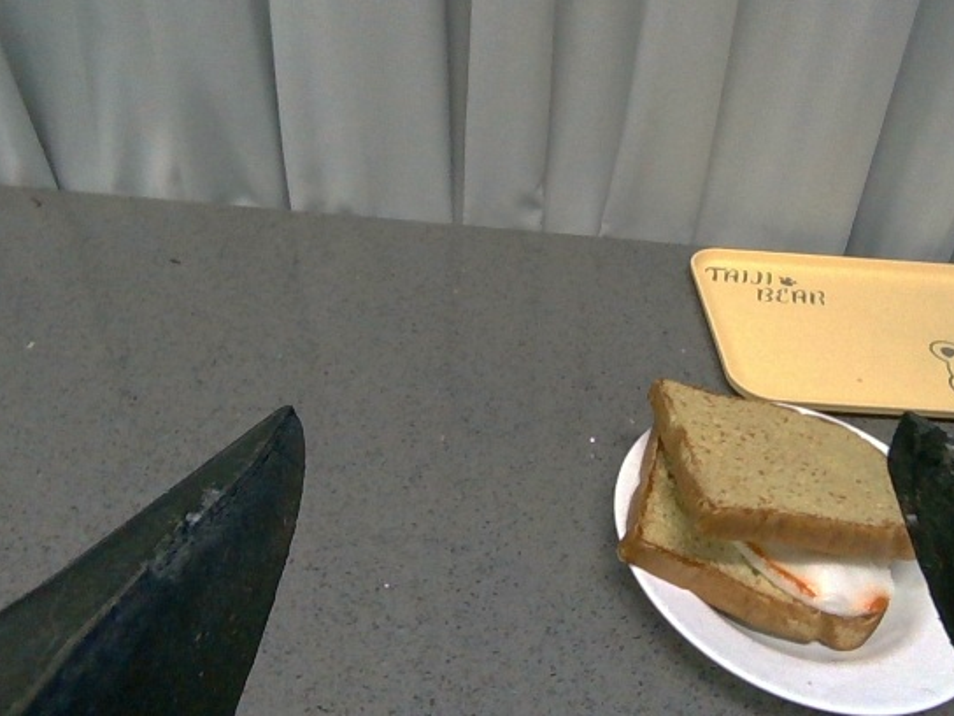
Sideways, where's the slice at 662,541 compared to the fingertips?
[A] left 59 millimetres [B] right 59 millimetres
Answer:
[B]
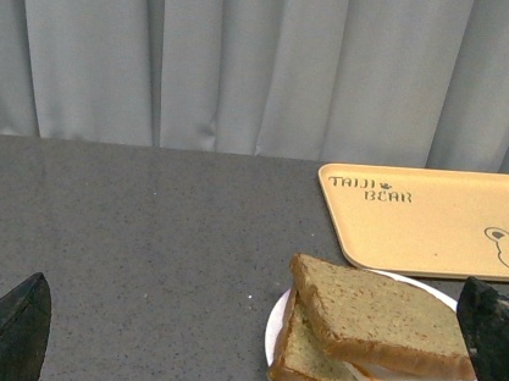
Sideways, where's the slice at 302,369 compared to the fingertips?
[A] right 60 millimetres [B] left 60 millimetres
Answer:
[A]
